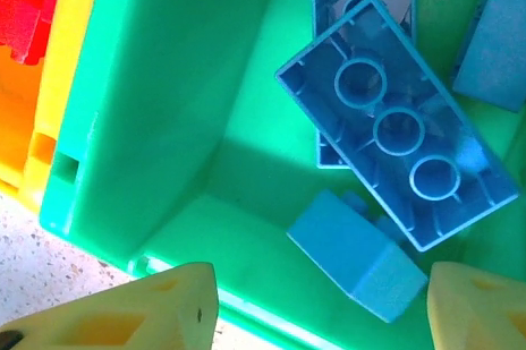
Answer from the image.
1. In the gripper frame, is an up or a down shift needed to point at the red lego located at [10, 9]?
up
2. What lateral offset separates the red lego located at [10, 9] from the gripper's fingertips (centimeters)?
11.2 to the left
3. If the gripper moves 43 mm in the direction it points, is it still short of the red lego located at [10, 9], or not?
Yes.
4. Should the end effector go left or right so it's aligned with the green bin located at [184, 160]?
left
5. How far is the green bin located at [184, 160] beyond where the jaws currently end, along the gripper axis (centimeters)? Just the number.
5.8
